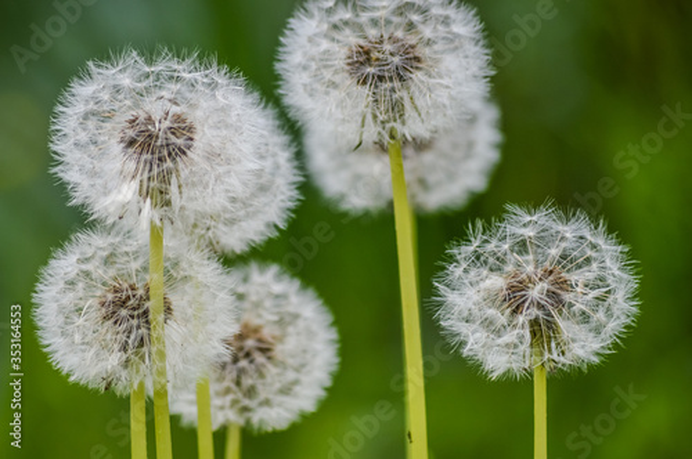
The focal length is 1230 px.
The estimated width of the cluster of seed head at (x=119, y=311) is 1.7 inches.
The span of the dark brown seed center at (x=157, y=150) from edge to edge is 0.6 inches.
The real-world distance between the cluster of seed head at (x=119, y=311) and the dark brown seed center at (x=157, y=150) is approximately 1.4 inches.
